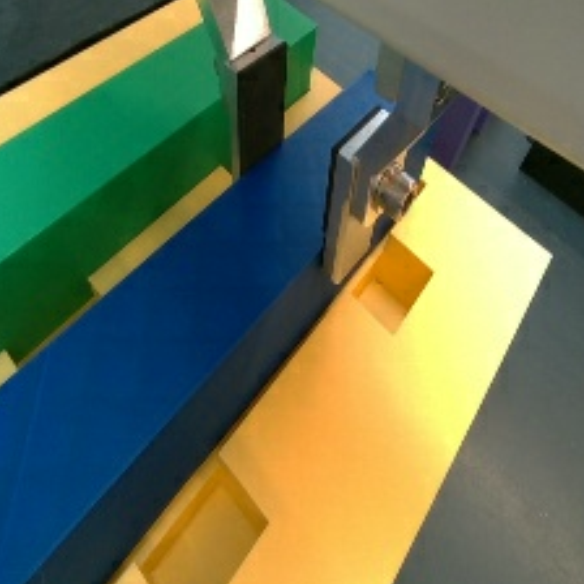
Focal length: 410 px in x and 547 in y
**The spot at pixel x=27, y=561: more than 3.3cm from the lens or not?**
Yes.

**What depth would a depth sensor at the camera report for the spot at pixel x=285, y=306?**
12.7cm.

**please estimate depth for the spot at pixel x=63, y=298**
14.7cm.

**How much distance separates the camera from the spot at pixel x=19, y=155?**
13.9cm.

